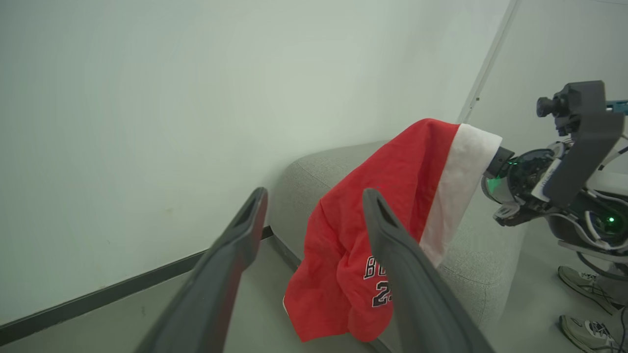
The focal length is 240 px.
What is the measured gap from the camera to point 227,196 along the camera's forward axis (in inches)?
24.55

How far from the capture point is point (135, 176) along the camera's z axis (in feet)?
1.454

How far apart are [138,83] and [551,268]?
1602 mm

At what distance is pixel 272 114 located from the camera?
23.25 inches

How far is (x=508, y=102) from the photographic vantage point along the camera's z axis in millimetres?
1300

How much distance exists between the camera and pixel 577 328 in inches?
27.87

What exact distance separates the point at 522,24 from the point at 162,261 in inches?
73.92

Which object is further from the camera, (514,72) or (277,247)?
(514,72)

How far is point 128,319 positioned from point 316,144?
2.161 ft

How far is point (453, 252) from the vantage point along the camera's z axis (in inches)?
16.81

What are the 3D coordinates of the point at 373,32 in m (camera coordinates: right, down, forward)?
(0.166, -0.456, 0.677)

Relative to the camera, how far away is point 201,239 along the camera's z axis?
635mm

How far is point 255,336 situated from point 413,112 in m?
1.115

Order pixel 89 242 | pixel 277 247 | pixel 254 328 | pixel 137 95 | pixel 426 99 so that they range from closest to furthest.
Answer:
pixel 137 95 → pixel 89 242 → pixel 254 328 → pixel 277 247 → pixel 426 99

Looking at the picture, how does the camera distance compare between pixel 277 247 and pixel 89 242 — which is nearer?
pixel 89 242

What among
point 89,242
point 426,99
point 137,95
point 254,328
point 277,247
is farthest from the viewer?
point 426,99

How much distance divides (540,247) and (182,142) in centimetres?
163.3

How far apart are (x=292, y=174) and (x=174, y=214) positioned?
293 millimetres

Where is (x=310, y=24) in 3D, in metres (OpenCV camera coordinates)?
(-0.014, -0.376, 0.531)

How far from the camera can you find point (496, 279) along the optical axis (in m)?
0.410

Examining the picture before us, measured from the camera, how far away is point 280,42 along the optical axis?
510 mm

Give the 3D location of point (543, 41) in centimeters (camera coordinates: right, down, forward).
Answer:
(114.1, -74.1, 111.9)

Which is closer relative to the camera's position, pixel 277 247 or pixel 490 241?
pixel 490 241
